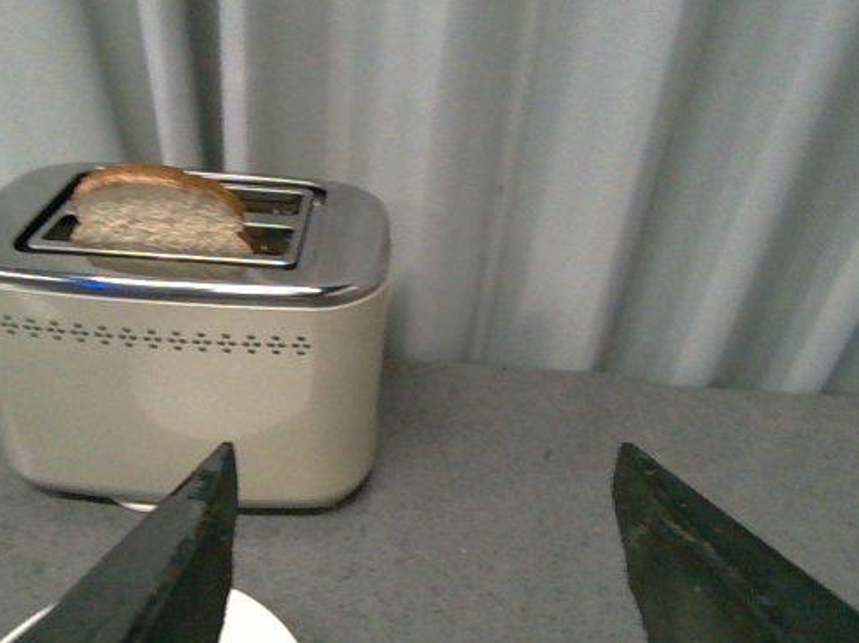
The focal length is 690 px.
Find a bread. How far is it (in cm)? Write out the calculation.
Location: (158, 213)
Edge pixels: (73, 204), (243, 213)
Size in pixels = sqrt((243 - 73)^2 + (213 - 204)^2) = 170 px
Real size ≈ 9.6 cm
Depth = focal length * real size / size in pixels = 690 * 9.6 / 170 = 39.0 cm
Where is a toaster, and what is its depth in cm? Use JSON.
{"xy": [175, 375], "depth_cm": 38.8}
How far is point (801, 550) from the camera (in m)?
0.461
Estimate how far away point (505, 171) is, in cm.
58.7
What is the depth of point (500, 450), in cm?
52.9
